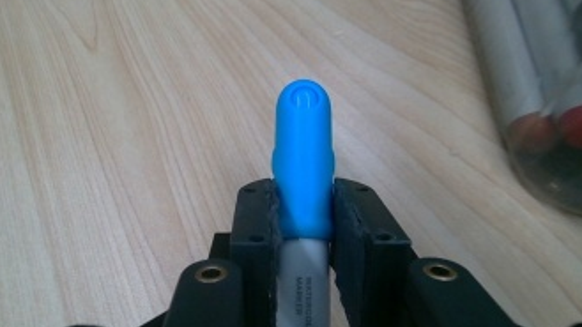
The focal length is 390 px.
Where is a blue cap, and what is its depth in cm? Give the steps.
Location: (301, 154)
Edges: (273, 159), (333, 159)
Span in the image = 333 - 273 = 60 px
Real span ≈ 1.7 cm
Depth = focal length * real span / span in the image = 390 * 1.7 / 60 = 11.1 cm
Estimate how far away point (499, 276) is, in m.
0.126
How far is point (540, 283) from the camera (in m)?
0.124
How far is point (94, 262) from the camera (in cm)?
13.4
